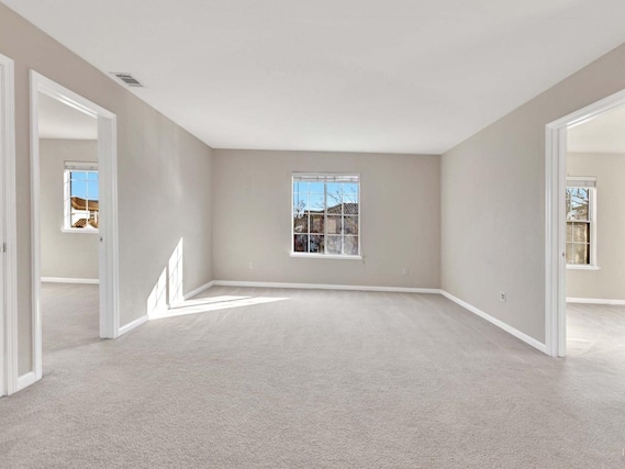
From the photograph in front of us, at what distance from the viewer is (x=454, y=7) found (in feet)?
7.38

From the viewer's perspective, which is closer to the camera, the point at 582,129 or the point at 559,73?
the point at 559,73

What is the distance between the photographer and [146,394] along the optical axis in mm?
2437

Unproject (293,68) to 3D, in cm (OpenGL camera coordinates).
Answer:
(-17, 145, -315)

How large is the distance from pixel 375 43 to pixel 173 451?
294 centimetres

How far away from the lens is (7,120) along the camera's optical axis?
2331 mm

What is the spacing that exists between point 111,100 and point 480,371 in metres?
4.19

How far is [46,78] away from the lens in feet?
8.80

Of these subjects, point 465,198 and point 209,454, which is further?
point 465,198

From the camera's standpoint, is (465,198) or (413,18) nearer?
(413,18)

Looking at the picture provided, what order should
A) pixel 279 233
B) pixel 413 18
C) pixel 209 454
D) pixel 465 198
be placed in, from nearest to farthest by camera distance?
pixel 209 454
pixel 413 18
pixel 465 198
pixel 279 233

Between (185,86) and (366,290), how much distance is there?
4583 millimetres

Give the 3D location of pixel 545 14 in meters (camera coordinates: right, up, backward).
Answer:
(1.49, 1.40, -2.31)

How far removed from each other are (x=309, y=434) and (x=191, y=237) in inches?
172

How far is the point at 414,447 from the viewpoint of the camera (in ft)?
6.23

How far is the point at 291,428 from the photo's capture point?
2.06 meters

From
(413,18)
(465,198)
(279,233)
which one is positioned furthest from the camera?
(279,233)

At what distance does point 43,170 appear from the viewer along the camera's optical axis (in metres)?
6.88

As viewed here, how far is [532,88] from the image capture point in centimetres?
348

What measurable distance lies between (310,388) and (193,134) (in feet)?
14.9

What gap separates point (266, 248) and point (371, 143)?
8.89 feet

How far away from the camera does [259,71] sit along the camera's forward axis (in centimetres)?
322

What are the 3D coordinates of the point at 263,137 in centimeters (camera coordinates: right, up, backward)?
(-80, 155, -576)
